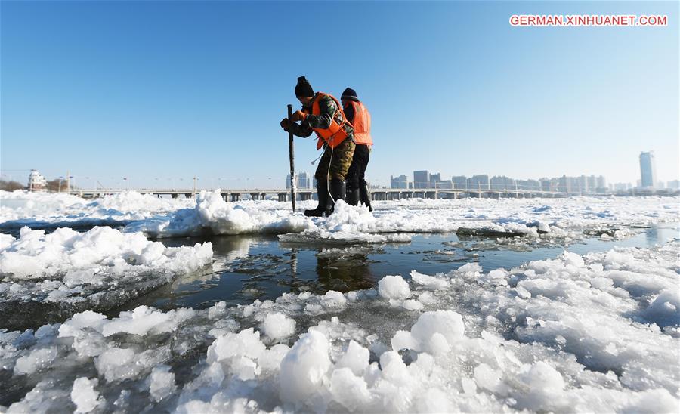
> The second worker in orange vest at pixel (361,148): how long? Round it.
161 cm
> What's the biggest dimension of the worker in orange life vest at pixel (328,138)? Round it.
166 cm
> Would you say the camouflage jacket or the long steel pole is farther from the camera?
The long steel pole
